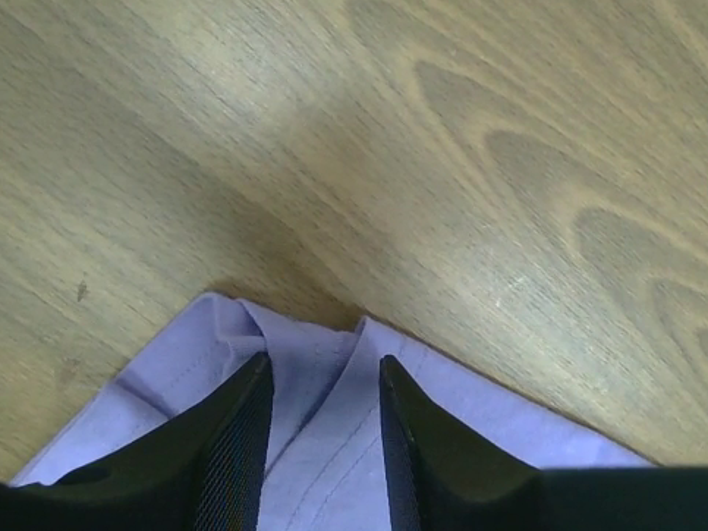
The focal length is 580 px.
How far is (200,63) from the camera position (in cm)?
15.1

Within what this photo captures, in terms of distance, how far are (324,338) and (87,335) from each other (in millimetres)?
68

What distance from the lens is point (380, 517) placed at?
0.585 ft

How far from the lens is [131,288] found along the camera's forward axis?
0.160 m

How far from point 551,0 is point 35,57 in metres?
0.136

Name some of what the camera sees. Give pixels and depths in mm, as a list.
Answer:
- shirt (315, 527): 176 mm

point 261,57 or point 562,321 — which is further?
point 562,321

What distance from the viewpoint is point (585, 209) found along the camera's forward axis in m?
0.168

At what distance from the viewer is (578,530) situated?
31 millimetres

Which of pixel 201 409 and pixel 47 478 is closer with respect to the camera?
pixel 201 409

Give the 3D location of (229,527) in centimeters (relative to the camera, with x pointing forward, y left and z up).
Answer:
(9.2, 2.1, -4.3)

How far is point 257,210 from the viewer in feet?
0.524

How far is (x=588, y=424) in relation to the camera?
0.597 feet

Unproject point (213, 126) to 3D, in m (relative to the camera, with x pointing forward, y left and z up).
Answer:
(0.154, 0.038, 0.037)

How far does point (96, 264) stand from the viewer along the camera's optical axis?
0.518ft

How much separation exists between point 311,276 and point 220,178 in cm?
3.7

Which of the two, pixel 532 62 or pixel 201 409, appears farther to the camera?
pixel 532 62

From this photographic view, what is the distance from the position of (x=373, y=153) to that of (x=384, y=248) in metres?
0.027
